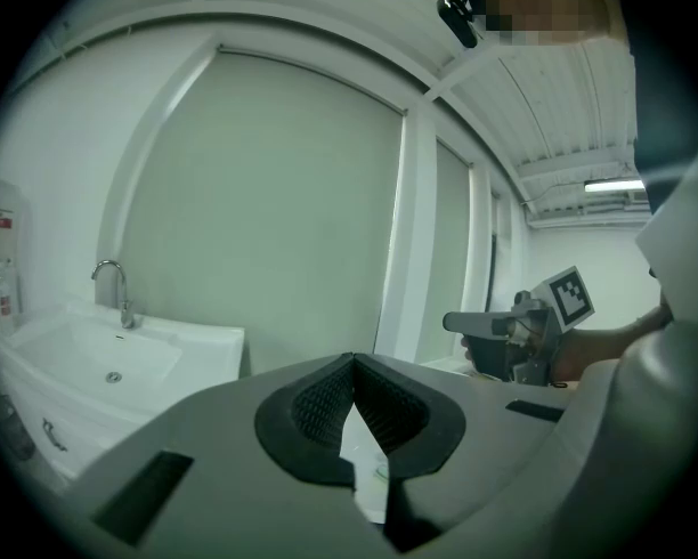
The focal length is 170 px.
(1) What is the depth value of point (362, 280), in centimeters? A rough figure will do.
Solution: 109 cm
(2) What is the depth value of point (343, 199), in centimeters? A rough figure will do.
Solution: 99 cm
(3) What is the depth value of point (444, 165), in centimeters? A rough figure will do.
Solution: 140 cm
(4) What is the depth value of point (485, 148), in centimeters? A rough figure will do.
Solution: 147 cm
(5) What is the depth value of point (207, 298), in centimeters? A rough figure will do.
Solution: 72 cm
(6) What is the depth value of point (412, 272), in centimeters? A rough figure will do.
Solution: 105 cm
